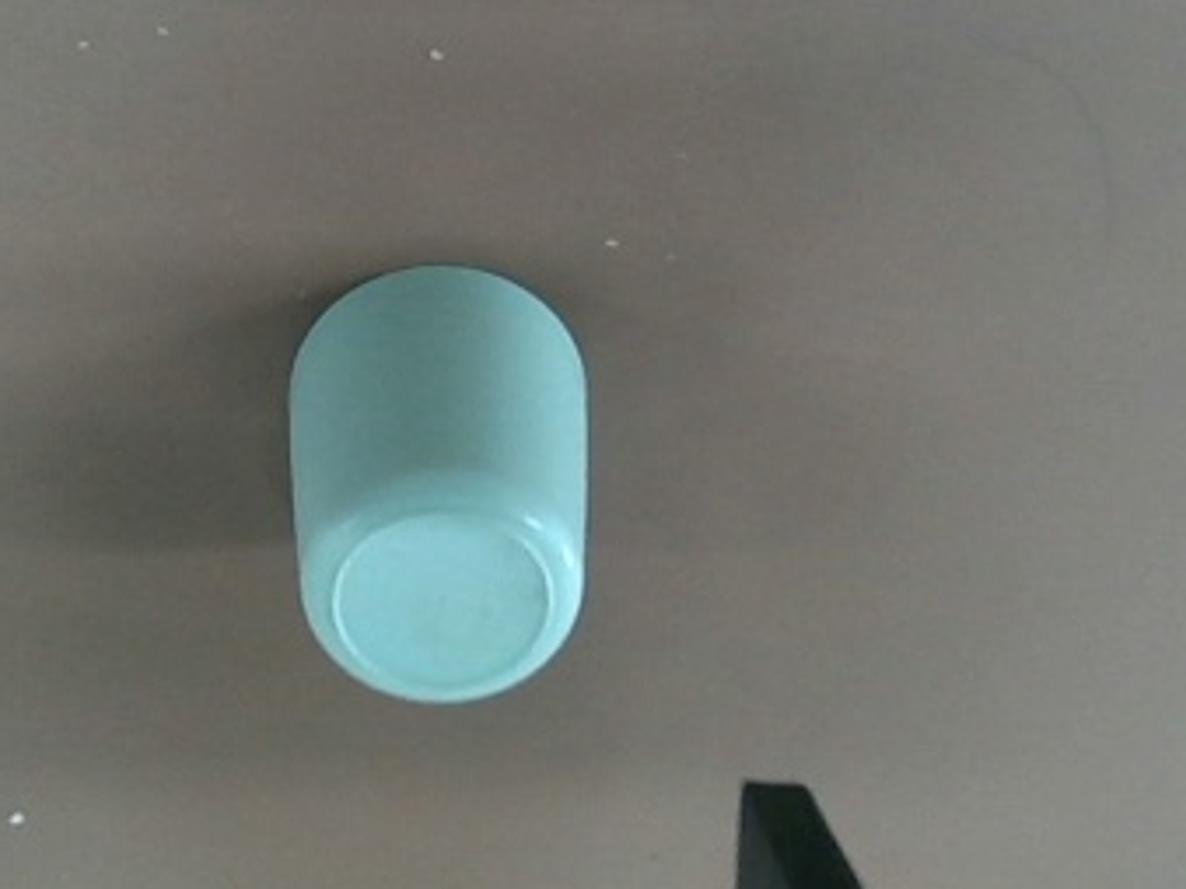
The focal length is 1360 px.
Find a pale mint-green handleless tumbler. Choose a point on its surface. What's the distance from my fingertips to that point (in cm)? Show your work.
Where the fingertips would meet: pixel (353, 813), depth ~ 16.4 cm
Pale mint-green handleless tumbler: pixel (435, 484), depth ~ 26.0 cm
Forward = object depth - fingertip depth = 26.0 - 16.4 = 9.6 cm
Right of the fingertips ~ 0.9 cm
Down from the fingertips ~ -2.8 cm
Distance = sqrt(forward**2 + right**2 + down**2) = sqrt(9.6**2 + 0.9**2 + (-2.8)**2) = 10.0 cm
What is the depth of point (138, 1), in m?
0.299
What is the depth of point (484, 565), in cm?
26.5
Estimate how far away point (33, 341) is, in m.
0.335
